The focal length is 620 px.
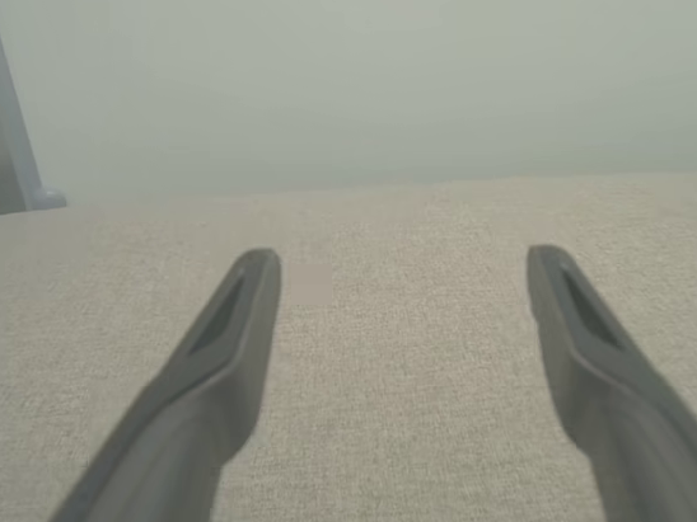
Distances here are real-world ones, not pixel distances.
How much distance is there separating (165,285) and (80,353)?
65 mm

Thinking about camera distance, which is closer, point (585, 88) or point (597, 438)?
point (597, 438)

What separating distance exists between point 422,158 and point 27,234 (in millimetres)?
498

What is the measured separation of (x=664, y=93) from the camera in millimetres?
767

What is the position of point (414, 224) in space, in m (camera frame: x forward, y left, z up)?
(0.422, -0.045, 0.025)

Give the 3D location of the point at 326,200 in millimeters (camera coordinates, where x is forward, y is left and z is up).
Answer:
(469, 16, 46)

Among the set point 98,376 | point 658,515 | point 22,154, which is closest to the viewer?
point 658,515

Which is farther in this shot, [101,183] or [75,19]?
[101,183]

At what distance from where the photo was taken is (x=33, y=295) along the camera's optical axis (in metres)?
0.38

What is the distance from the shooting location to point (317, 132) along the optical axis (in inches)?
31.40

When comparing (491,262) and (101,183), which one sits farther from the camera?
(101,183)

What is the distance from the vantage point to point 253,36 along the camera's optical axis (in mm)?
731

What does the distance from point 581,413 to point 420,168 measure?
0.76 metres

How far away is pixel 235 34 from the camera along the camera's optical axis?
2.398 ft

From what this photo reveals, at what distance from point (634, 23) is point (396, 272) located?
1.850 feet

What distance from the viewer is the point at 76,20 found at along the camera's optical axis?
72.4 cm

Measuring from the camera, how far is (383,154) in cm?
81.4

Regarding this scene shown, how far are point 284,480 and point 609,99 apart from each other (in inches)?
27.58

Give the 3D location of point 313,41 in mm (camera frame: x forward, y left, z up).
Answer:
(733, 41, 261)

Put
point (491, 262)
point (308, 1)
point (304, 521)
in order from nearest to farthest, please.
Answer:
point (304, 521)
point (491, 262)
point (308, 1)

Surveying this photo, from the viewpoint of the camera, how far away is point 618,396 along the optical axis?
2.81 inches

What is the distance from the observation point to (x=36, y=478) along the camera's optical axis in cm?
26.1

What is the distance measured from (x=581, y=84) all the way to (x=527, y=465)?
25.30 inches
